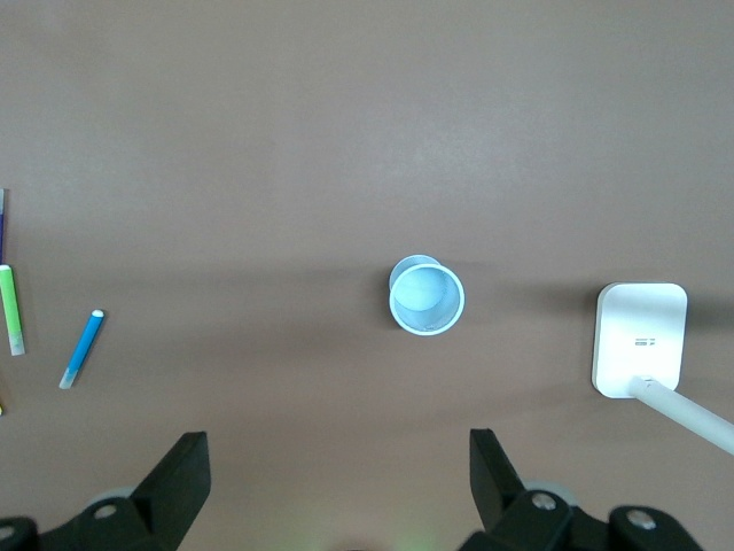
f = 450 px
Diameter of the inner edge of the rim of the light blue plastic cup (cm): 8
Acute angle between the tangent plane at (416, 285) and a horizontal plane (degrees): 4
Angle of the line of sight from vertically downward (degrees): 9
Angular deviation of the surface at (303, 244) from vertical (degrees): 90
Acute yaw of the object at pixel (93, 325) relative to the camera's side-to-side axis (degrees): 60
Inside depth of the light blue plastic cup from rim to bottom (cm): 9
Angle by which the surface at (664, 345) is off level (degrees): 2
